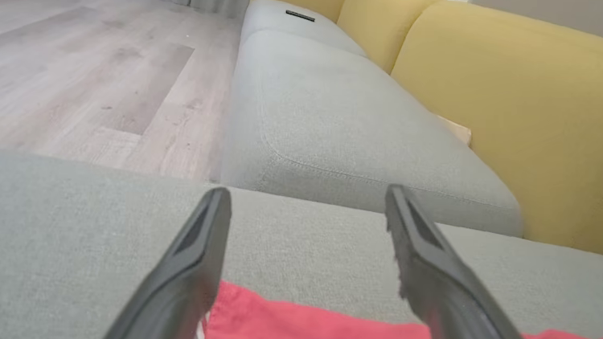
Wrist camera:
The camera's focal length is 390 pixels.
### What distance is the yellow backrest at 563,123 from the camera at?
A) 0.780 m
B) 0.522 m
A)

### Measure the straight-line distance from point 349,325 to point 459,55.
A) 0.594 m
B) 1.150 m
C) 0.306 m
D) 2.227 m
B)

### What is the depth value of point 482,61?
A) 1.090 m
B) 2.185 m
A)

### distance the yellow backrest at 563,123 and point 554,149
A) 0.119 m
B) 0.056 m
B)

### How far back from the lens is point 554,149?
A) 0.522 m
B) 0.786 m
B)

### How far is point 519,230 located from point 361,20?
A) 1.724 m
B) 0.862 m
A)

